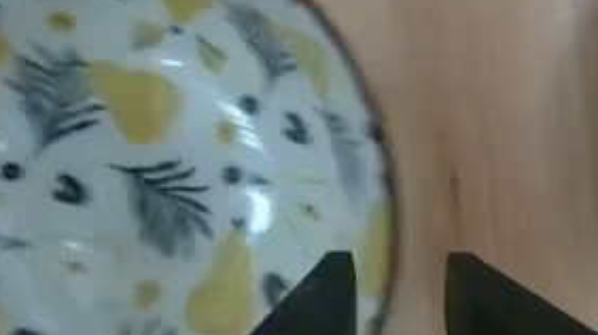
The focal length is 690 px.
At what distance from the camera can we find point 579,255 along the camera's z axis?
168 millimetres

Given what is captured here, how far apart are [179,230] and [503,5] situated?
10.0 centimetres

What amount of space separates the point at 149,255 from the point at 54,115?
43mm

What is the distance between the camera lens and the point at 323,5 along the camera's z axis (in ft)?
0.58

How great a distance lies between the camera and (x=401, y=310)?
0.18m

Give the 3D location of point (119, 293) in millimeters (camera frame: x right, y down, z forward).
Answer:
(-46, 32, 180)

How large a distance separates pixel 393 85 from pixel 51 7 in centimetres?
8.3

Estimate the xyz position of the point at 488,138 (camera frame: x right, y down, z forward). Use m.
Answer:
(0.048, -0.007, 0.171)

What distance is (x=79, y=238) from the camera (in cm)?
18.3

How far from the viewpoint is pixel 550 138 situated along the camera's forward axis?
0.552ft

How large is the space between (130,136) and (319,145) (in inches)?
2.12

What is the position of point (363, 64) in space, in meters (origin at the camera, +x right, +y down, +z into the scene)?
(0.017, -0.027, 0.177)

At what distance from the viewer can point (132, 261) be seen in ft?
0.60

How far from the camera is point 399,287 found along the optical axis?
177 mm

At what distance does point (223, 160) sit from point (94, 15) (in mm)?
46

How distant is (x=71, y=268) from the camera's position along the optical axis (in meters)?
0.18

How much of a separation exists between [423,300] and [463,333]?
85 mm

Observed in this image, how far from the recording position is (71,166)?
181mm
